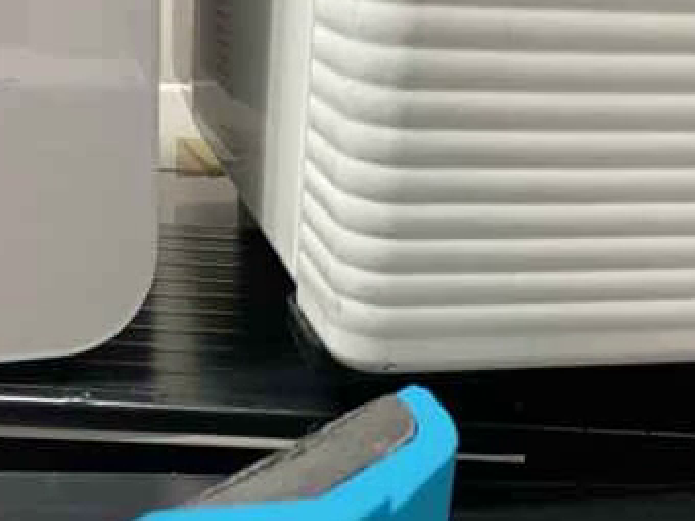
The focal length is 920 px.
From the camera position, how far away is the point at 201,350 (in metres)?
0.33

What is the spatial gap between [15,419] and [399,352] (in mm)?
128

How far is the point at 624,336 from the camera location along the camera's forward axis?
0.27 m

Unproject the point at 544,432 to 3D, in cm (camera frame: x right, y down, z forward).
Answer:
(6.4, 5.6, 30.1)

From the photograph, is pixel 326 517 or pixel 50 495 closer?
pixel 326 517

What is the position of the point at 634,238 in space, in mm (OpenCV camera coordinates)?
(77, -6, 254)

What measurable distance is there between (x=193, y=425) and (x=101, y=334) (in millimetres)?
43

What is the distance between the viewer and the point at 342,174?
239 mm

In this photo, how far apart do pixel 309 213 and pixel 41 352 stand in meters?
0.10

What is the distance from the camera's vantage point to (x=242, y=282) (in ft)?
1.30

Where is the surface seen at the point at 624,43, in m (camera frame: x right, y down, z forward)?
(0.067, -0.053, 0.232)

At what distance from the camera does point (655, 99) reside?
0.24 m

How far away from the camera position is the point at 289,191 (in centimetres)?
29.6

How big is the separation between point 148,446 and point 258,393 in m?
0.04

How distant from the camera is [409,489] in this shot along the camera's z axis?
0.11 meters

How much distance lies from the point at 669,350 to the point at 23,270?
0.19 m

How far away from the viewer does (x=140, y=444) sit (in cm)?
29.8

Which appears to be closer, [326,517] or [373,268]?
[326,517]

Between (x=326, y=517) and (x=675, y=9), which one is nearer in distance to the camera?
(x=326, y=517)

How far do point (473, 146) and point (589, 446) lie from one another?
0.12m

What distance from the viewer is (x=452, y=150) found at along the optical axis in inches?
9.21
